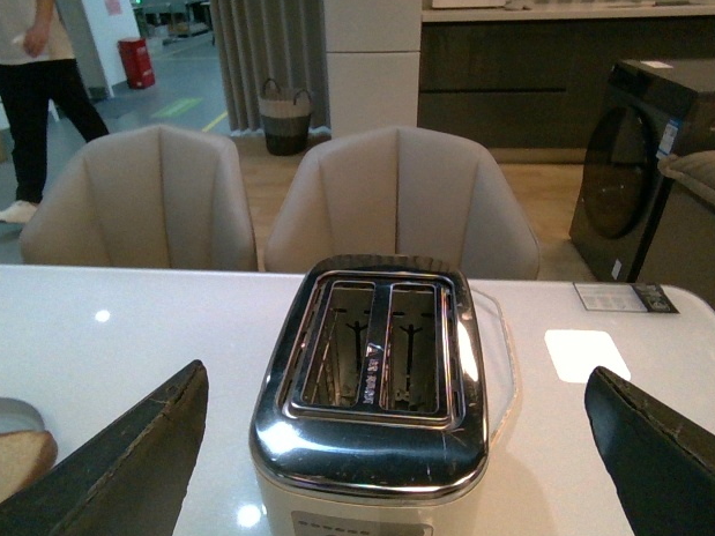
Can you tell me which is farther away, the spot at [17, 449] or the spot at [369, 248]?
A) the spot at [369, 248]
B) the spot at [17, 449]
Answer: A
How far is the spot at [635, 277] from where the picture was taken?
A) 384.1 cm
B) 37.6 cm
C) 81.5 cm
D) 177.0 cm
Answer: D
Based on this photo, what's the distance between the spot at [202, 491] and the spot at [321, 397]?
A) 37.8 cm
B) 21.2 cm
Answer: B
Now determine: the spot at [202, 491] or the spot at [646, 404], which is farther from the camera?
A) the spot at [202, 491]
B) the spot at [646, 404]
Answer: A
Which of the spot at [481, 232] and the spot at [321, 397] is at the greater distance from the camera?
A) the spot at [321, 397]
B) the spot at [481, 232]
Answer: B
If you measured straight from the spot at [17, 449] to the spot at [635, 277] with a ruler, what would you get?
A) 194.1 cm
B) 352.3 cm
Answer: A
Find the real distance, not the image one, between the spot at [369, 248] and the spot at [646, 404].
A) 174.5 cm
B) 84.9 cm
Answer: B
